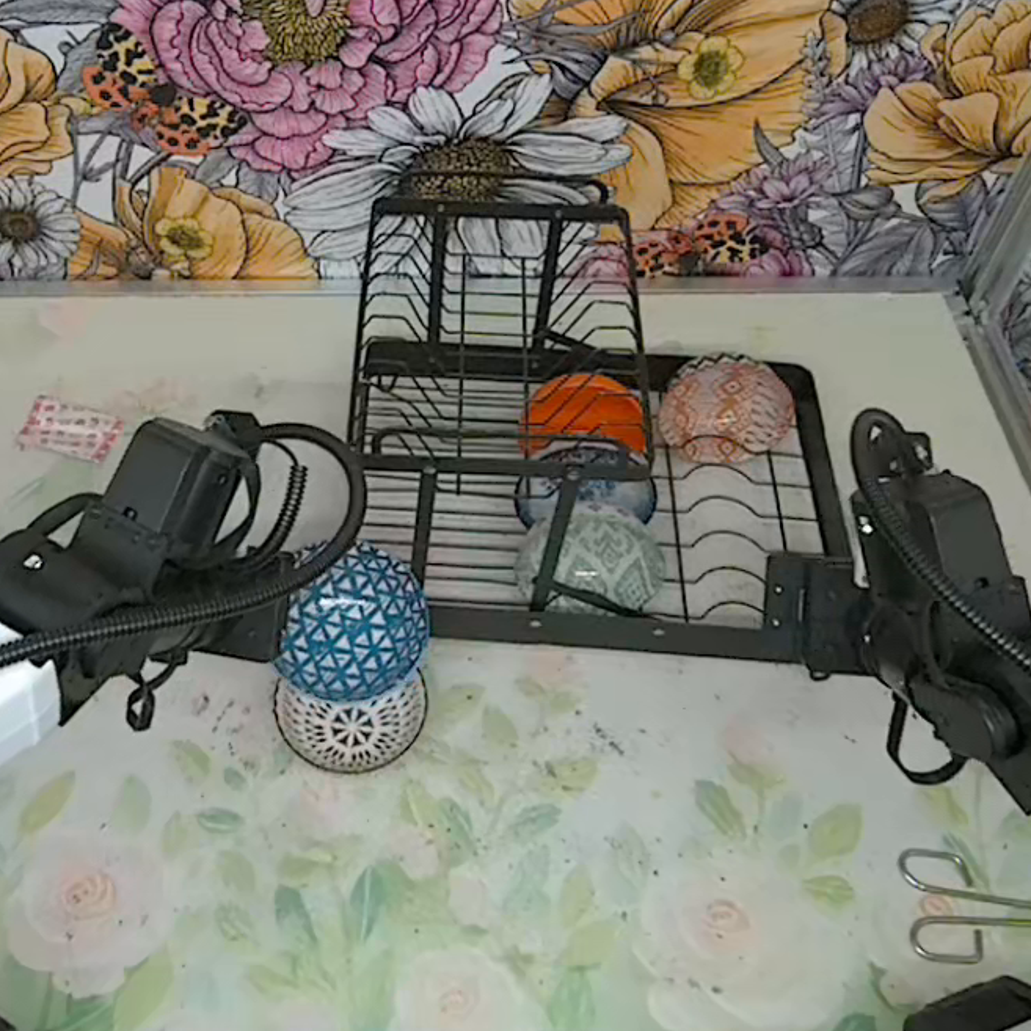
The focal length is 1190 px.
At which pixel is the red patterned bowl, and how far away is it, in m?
(722, 404), 1.098 m
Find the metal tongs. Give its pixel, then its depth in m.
(904, 856), 0.868 m
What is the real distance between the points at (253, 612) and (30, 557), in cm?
18.1
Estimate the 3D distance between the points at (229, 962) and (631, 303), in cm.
54.8
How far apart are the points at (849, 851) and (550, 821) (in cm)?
21.9
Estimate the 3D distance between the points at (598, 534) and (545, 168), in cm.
38.4
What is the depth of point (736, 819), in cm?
88.8
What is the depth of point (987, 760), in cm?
54.6
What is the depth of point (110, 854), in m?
0.87
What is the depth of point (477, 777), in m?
0.91
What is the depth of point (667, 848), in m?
0.88
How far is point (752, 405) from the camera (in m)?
1.09
